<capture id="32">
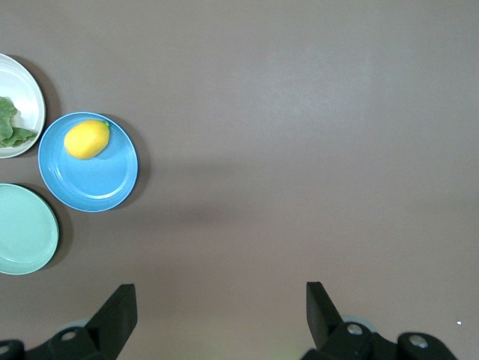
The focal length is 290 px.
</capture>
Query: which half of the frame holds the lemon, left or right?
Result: Left
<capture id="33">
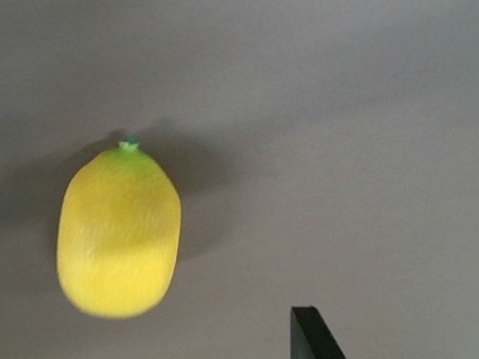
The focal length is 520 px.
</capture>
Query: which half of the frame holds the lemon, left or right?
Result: Left
